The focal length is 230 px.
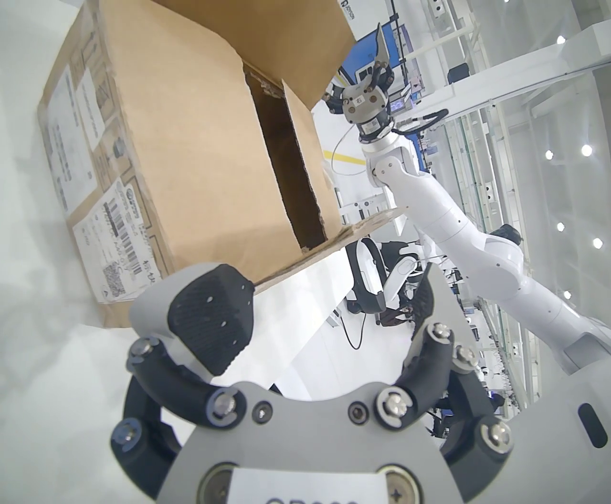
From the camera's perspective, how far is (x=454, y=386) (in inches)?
2.91

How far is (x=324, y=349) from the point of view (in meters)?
1.761

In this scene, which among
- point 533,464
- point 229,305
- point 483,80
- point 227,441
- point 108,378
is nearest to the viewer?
point 227,441

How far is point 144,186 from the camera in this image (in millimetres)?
134

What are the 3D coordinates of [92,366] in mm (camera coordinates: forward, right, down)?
(206, -211, 110)

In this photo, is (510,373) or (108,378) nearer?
(108,378)

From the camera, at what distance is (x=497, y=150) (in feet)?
16.058

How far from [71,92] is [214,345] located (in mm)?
222

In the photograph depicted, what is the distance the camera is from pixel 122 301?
0.596ft

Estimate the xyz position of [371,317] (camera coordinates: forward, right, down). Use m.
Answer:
(2.652, 0.714, 0.761)

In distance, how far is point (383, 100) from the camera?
365 millimetres

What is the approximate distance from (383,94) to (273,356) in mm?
488

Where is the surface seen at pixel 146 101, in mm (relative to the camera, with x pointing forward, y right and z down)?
(139, -105, -96)

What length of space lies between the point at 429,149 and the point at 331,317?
596.4 cm

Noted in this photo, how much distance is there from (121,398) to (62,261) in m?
0.148

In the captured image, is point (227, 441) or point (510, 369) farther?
point (510, 369)

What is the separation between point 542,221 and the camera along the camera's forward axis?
482.6 centimetres

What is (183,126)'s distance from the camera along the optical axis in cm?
15.7

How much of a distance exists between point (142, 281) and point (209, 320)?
106mm

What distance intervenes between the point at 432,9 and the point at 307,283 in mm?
6349

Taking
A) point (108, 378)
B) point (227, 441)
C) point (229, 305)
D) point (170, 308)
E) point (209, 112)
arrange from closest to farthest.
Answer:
point (227, 441) → point (170, 308) → point (229, 305) → point (209, 112) → point (108, 378)

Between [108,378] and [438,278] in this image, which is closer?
[438,278]

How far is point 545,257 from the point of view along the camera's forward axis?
16.205 ft
